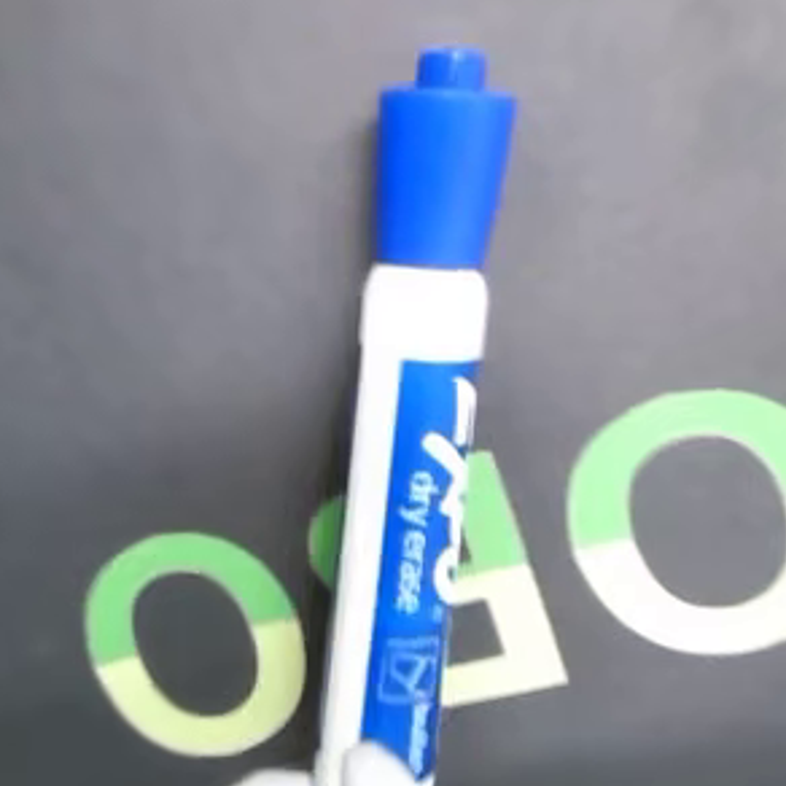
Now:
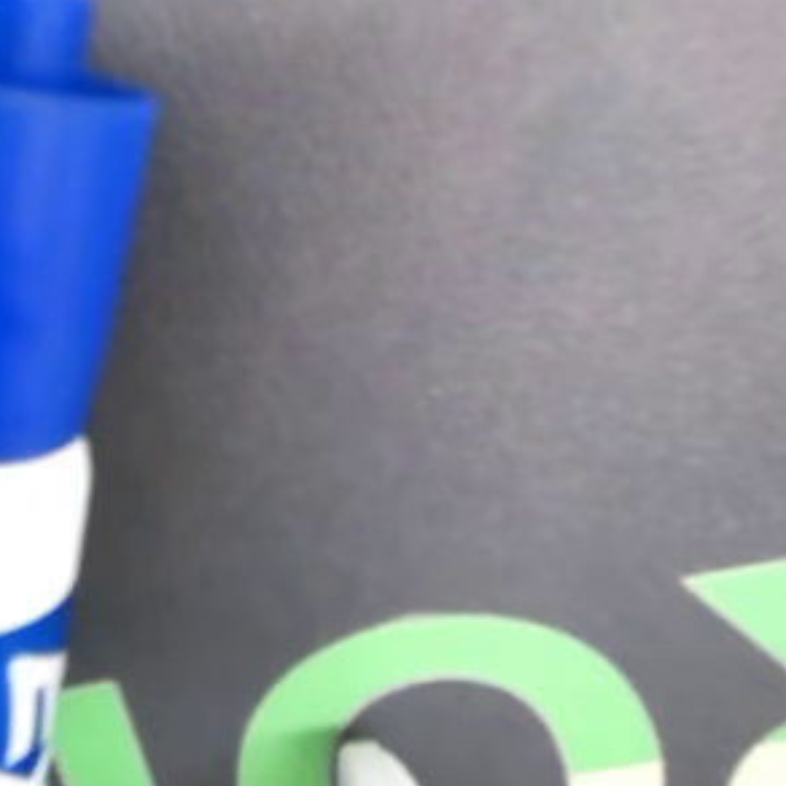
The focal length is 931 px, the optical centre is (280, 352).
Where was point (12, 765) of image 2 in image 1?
[457, 446]
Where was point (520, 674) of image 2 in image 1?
[743, 429]
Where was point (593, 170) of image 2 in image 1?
[744, 117]
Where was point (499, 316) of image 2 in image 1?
[701, 202]
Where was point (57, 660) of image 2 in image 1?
[476, 395]
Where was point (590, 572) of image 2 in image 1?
[778, 354]
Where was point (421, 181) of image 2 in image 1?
[649, 134]
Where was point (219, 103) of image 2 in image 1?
[540, 108]
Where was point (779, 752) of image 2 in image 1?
out of view
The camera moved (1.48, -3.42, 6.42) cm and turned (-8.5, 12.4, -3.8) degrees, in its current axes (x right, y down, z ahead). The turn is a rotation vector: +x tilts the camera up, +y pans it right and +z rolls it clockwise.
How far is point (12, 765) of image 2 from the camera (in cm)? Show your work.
Same point in image 1: (457, 446)
Lens distortion: small
Without the rotation = (457, 446) rotated by (8.5, -12.4, 3.8) degrees = (251, 311)
Shift in y = 311 − 765 = -454 px
Pixels from centre = 311 − 352 = -41 px
Depth = (focal length × move down − pixels from centre × move ahead) / shift = (931 × (-3.42) − (-41) × 6.42) / (-454) = (-3184.02 − (-263.22)) / (-454) = -2920.8 / (-454) = 6.4 cm
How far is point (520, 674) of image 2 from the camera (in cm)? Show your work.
Same point in image 1: (743, 429)
Lens distortion: small
Without the rotation = (743, 429) rotated by (8.5, -12.4, 3.8) degrees = (511, 311)
Shift in y = 311 − 674 = -363 px
Pixels from centre = 311 − 352 = -41 px
Depth = (focal length × move down − pixels from centre × move ahead) / shift = (931 × (-3.42) − (-41) × 6.42) / (-363) = (-3184.02 − (-263.22)) / (-363) = -2920.8 / (-363) = 8.0 cm
